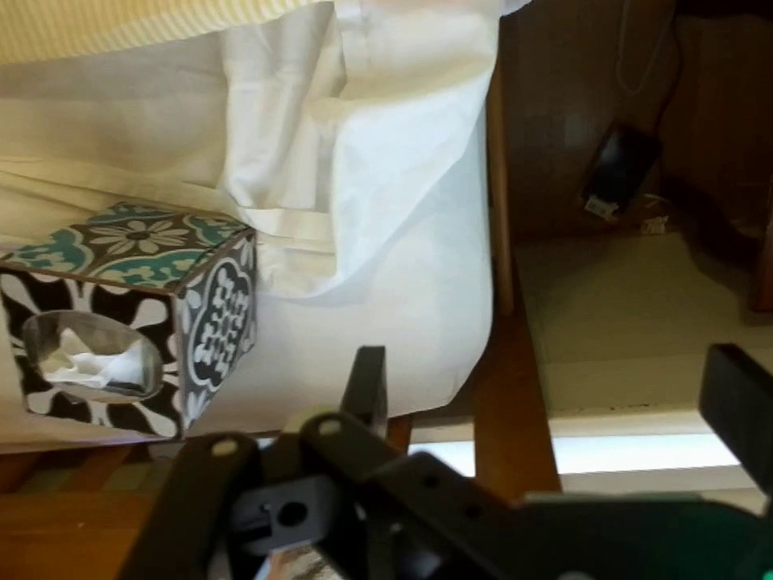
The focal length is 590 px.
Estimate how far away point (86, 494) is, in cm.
52.7
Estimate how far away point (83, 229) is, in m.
0.403
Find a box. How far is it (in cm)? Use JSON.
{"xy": [128, 295], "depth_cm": 35.1}
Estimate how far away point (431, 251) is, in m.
0.488
